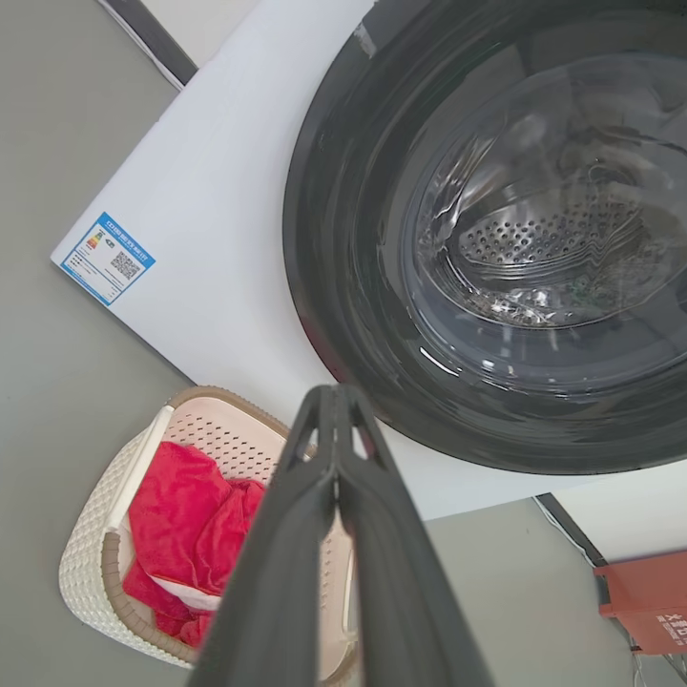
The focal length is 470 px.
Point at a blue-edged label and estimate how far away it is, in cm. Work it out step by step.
Location: (107, 260)
Edge pixels: (81, 238), (132, 282)
Span in the image = √((132 − 81)² + (282 − 238)²) = 67 px
True span ≈ 7.0 cm
Depth = focal length × true span / span in the image = 470 × 7.0 / 67 = 49.1 cm
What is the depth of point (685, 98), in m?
0.323
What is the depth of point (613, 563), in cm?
147.4
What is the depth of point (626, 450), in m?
0.469
